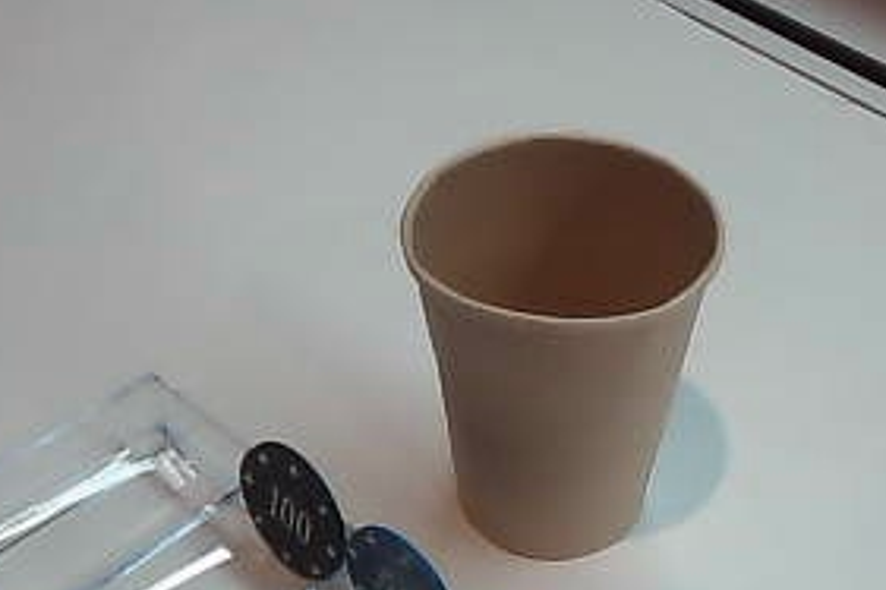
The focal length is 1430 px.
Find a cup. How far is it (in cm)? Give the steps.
Location: (562, 253)
Endpoints: (538, 136), (628, 527)
Size in pixels = √((628 − 538)² + (527 − 136)²) = 401 px
True size ≈ 10.5 cm
Depth = focal length × true size / size in pixels = 1430 × 10.5 / 401 = 37.4 cm
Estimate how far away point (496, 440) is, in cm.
35.4
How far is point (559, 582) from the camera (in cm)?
38.3
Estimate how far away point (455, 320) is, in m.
0.325
